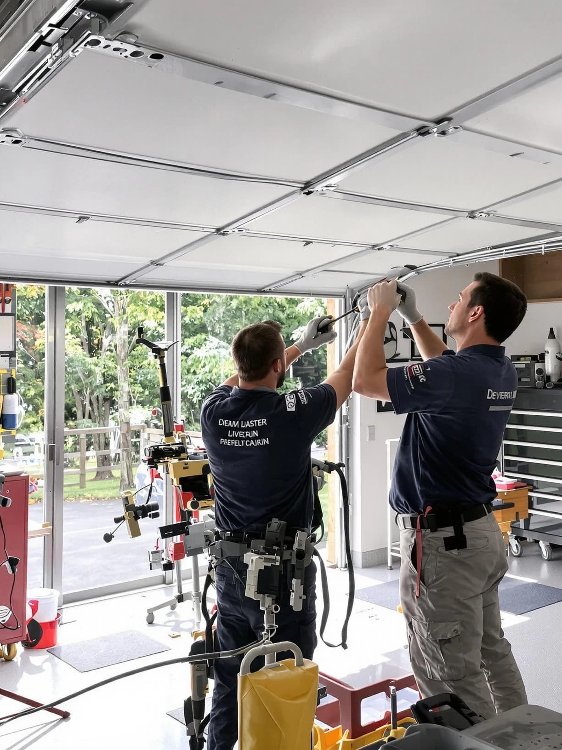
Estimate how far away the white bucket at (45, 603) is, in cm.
428.9
